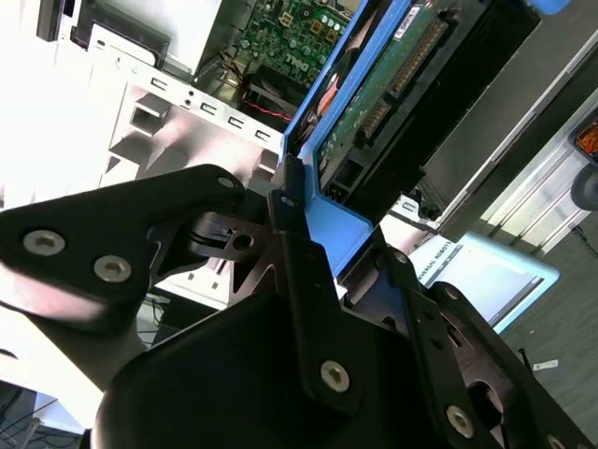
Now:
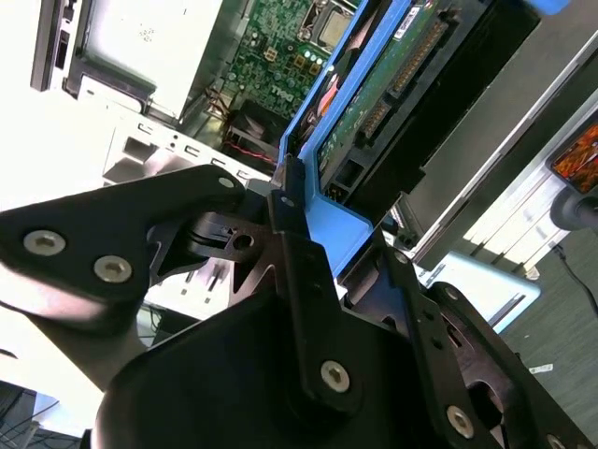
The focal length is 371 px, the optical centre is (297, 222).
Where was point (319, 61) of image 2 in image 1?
[336, 26]
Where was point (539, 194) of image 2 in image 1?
[560, 172]
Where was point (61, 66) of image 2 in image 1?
[69, 13]
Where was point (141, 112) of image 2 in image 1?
[155, 66]
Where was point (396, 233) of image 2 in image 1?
[419, 203]
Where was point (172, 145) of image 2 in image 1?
[187, 102]
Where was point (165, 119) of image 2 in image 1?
[180, 75]
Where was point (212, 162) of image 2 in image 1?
[229, 121]
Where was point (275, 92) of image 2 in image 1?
[289, 61]
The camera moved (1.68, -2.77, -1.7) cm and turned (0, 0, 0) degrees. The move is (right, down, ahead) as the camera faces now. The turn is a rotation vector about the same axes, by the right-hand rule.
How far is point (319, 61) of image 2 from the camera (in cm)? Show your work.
Match in image 1: (336, 26)
Lens distortion: small
Without the rotation = (336, 26) rotated by (0, 0, 0) degrees = (336, 26)
Shift in y = 26 - 61 = -35 px
Pixels from centre = 26 - 222 = -196 px
Depth = (focal length * move down - pixels from centre * move ahead) / shift = (371 * (-2.77) - (-196) * (-1.7)) / (-35) = (-1027.67 - 333.2) / (-35) = -1360.87 / (-35) = 38.9 cm
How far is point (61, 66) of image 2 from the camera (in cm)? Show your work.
Match in image 1: (69, 13)
Lens distortion: small
Without the rotation = (69, 13) rotated by (0, 0, 0) degrees = (69, 13)
Shift in y = 13 - 66 = -53 px
Pixels from centre = 13 - 222 = -209 px
Depth = (focal length * move down - pixels from centre * move ahead) / shift = (371 * (-2.77) - (-209) * (-1.7)) / (-53) = (-1027.67 - 355.3) / (-53) = -1382.97 / (-53) = 26.1 cm
